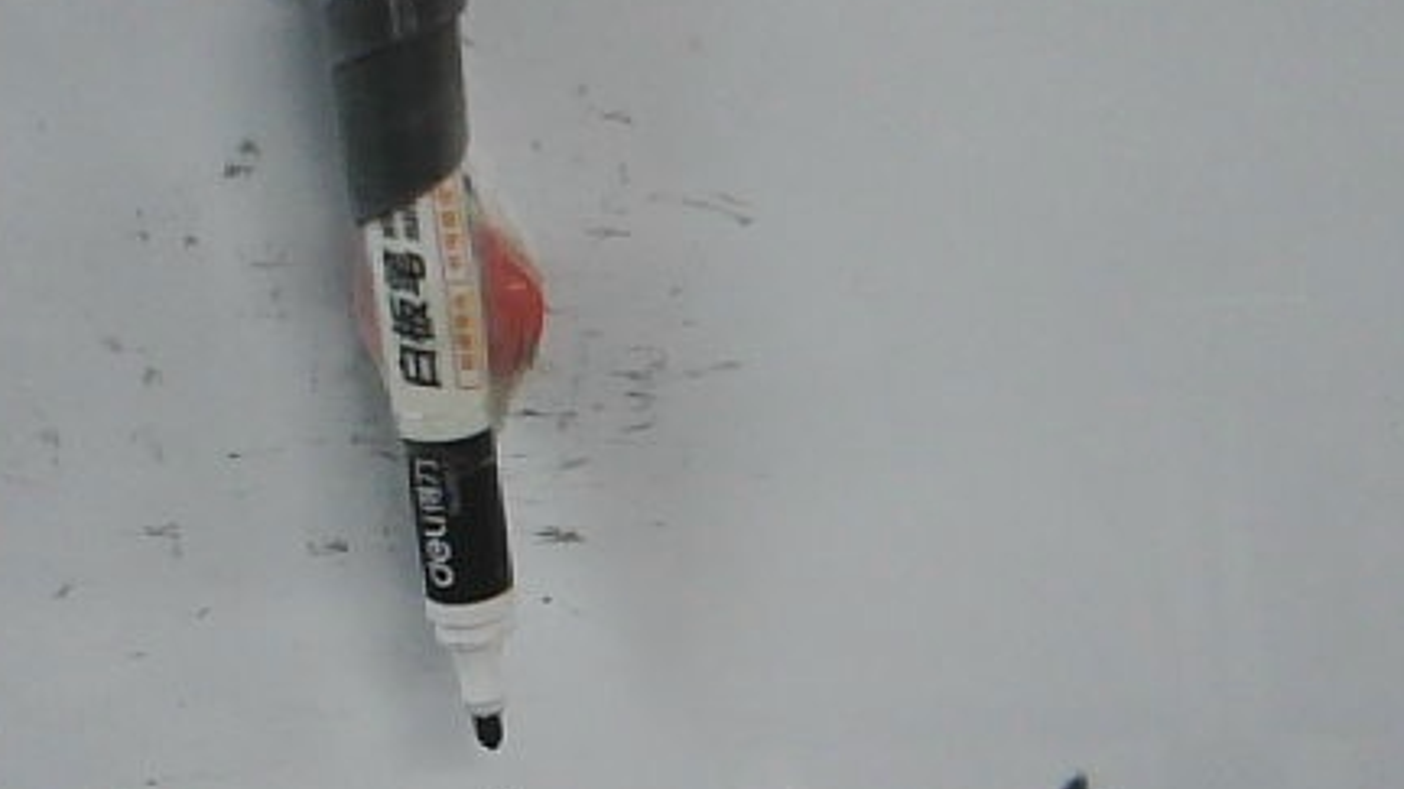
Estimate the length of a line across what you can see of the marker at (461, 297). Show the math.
Actual size: about 2.8 cm
Endpoints: (362, 321), (536, 280)
Size in pixels = sqrt((536 - 362)^2 + (321 - 280)^2) = 179 px
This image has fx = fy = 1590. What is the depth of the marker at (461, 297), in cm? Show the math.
Depth = focal length * actual size / size in pixels = 1590 * 2.8 / 179 = 24.9 cm
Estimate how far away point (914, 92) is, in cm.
25.2
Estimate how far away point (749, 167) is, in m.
0.256
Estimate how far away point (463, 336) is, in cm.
24.0
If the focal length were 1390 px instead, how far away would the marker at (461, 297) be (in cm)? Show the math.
Depth = focal length * actual size / size in pixels = 1390 * 2.8 / 179 = 21.7 cm
